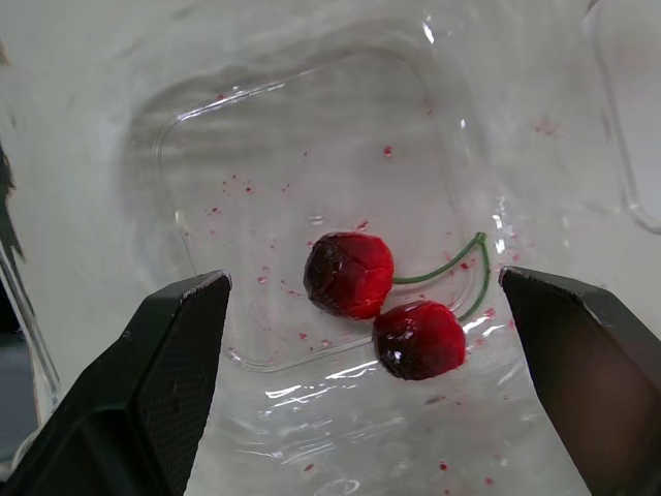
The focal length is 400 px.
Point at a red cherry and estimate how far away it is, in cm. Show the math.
Pixel: (418, 338)
Edges: (377, 354), (461, 326)
Apparent size = √((461 - 377)² + (354 - 326)²) = 89 px
Physical size ≈ 2.9 cm
Depth = focal length · physical size / apparent size = 400 · 2.9 / 89 = 13.0 cm
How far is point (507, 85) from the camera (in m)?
0.139
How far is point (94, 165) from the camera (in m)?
0.152
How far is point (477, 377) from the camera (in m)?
0.153
